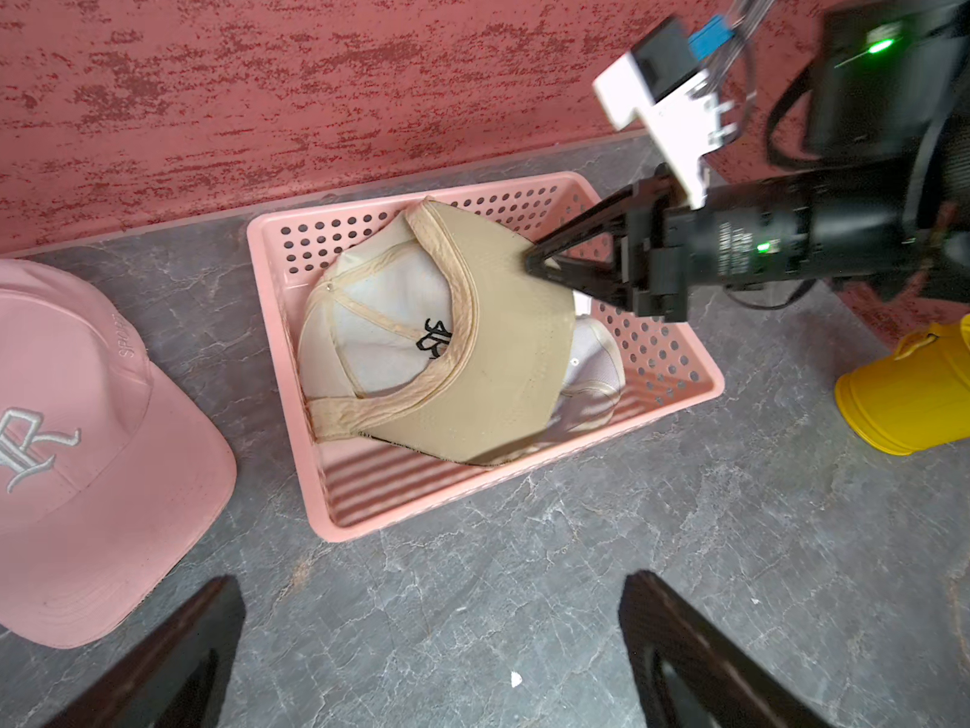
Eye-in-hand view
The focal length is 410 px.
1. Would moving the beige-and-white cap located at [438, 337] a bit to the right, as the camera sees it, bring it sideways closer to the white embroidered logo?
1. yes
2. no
2. no
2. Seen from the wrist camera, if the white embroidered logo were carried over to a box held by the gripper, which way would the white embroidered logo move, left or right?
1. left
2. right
2. right
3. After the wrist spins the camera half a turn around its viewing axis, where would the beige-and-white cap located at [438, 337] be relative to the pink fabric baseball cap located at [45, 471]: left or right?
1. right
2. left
2. left
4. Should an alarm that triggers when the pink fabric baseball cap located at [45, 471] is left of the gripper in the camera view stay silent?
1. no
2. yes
1. no
